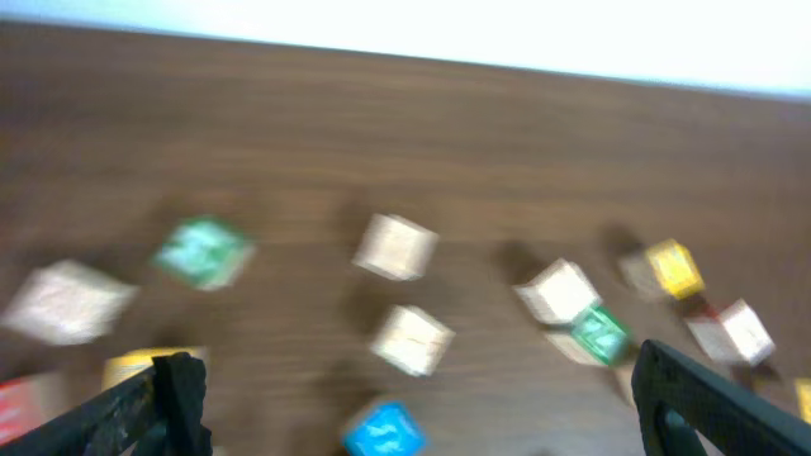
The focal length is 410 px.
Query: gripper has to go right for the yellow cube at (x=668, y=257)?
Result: yes
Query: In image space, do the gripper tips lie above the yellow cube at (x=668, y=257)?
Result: No.
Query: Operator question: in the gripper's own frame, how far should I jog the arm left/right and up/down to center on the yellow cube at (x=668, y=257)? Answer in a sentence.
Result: The alignment correction needed for the yellow cube at (x=668, y=257) in the tool frame is 19.7 centimetres right and 8.1 centimetres down.
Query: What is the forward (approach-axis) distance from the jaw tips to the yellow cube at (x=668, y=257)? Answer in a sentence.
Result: In the gripper's forward direction, the gap from the tips to the yellow cube at (x=668, y=257) measures 19.5 centimetres.
